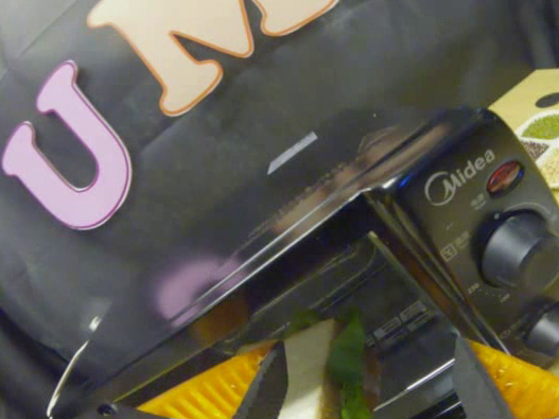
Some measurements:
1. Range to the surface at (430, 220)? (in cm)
Around 10.6 cm
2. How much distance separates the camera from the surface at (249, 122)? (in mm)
Around 555 mm
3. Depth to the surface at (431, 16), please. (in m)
Around 0.484 m
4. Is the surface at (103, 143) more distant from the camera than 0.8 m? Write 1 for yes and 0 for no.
0
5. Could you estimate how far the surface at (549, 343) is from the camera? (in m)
Around 0.120 m
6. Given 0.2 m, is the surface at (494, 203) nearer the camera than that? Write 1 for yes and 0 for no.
1
